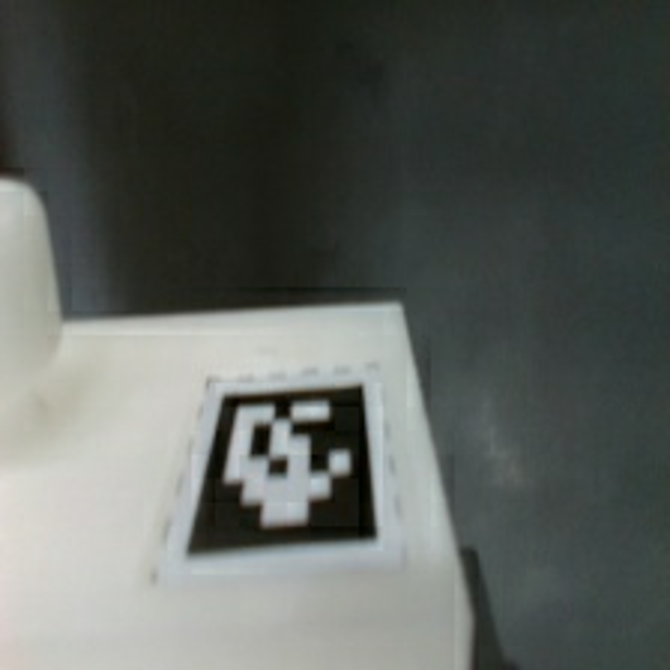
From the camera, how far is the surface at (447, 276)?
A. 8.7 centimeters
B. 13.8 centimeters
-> B.
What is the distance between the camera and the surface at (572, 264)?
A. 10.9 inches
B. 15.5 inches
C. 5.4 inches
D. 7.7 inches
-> C.
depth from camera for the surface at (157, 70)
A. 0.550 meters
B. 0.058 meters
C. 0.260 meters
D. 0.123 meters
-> D.
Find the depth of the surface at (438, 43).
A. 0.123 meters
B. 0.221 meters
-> A.
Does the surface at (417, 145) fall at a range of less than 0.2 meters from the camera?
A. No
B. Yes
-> B.
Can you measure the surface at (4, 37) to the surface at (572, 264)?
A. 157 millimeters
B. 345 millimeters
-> A.
